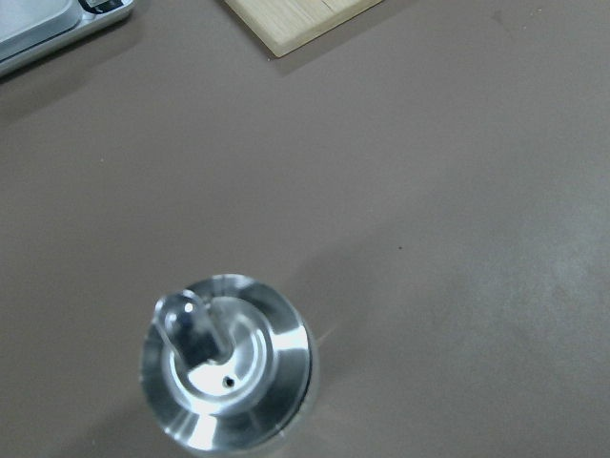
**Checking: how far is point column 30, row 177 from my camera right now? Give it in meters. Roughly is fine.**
Approx. 0.35 m

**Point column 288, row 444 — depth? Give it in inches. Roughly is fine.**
Approx. 11 in

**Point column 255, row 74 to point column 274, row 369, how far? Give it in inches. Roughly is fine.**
Approx. 13 in

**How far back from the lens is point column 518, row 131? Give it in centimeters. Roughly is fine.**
Approx. 36 cm

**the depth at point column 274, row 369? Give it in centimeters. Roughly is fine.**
Approx. 13 cm

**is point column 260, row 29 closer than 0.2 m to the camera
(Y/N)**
N

